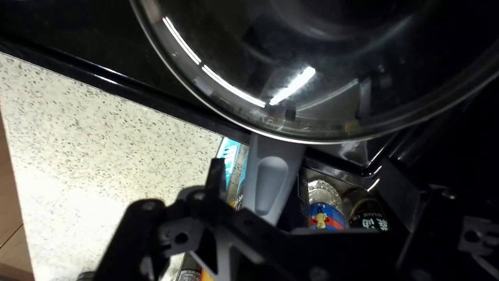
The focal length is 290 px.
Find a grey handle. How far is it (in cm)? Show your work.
Location: (274, 155)
Opposite edges: (246, 175), (292, 185)
Span in the image = sqrt((292 - 246)**2 + (185 - 175)**2) = 47 px
Physical span ~ 3.5 cm
Distance = focal length * physical span / span in the image = 290 * 3.5 / 47 = 21.6 cm
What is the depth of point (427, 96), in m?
0.16
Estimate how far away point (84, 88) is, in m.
0.35
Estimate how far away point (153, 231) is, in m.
0.10
